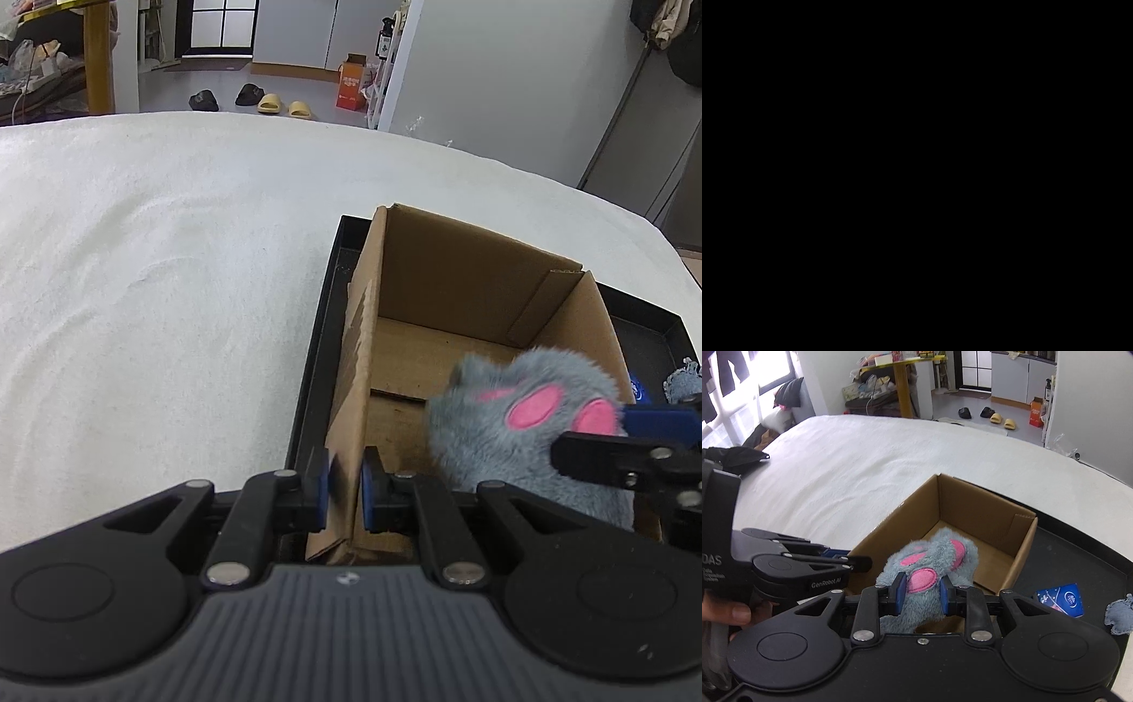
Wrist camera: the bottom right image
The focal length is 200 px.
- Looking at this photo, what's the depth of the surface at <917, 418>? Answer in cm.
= 165.4
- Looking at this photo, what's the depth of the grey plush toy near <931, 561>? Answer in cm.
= 13.8
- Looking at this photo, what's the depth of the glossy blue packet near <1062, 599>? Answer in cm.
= 22.1
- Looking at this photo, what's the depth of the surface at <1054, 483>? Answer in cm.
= 42.3
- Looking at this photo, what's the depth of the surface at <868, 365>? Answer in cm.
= 82.1
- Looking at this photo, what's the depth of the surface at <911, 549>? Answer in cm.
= 15.4
